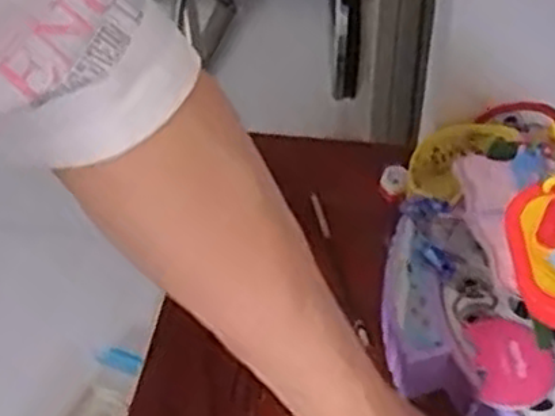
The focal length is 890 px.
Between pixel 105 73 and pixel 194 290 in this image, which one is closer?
pixel 105 73

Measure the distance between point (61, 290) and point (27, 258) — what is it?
0.233ft

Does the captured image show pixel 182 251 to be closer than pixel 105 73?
No

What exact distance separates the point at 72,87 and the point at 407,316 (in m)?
0.282

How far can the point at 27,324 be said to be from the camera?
134.1 cm

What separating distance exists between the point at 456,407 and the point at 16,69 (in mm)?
338

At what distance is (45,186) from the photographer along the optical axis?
1.393 meters

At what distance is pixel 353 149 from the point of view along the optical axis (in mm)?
654

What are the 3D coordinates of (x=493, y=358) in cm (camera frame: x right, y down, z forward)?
(12.2, 8.5, 49.9)

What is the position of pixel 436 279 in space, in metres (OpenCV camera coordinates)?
(0.096, 0.043, 0.535)

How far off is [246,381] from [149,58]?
260mm

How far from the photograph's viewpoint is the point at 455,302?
529 millimetres

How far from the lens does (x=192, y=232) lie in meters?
0.342

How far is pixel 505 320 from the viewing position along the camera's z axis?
520 millimetres

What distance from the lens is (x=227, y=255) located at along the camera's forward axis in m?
0.342

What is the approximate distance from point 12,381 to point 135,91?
108.7cm

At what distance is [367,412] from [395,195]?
27.4 centimetres

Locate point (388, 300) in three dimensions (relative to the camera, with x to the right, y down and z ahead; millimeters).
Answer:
(67, 55, 532)

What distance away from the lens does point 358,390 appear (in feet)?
1.237

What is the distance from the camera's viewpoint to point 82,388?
1322 millimetres
